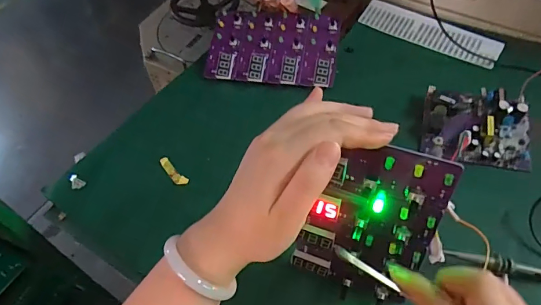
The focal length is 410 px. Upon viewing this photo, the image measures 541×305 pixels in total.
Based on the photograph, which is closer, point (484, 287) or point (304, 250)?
point (484, 287)

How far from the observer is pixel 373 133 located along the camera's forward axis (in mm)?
278

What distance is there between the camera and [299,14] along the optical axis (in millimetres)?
600

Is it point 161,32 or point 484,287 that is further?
point 161,32

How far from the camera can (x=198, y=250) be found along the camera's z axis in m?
0.285

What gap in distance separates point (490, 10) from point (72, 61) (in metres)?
1.907

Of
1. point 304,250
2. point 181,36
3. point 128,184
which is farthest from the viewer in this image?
point 181,36

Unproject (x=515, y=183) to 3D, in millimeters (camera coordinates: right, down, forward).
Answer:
(279, 35, 467)

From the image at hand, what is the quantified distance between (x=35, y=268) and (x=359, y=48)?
0.559m

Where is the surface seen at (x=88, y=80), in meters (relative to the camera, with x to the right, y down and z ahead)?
(-0.889, -0.353, 2.025)

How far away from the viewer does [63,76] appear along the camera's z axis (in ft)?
6.519

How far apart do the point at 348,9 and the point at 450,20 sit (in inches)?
6.09

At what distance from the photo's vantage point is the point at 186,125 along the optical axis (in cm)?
55.8

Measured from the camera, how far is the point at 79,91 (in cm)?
201.4

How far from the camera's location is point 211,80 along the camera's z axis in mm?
604

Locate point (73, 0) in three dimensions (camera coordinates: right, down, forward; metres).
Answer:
(-0.946, -0.727, 1.985)

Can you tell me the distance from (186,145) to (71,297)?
1.169 feet

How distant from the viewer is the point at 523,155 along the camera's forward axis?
476mm

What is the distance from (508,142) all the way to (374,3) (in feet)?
1.007

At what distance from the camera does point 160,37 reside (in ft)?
3.199

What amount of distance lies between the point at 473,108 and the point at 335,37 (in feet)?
0.685

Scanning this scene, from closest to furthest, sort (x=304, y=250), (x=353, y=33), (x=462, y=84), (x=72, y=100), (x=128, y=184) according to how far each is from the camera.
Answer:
(x=304, y=250) → (x=128, y=184) → (x=462, y=84) → (x=353, y=33) → (x=72, y=100)

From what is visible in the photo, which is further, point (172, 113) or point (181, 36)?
point (181, 36)
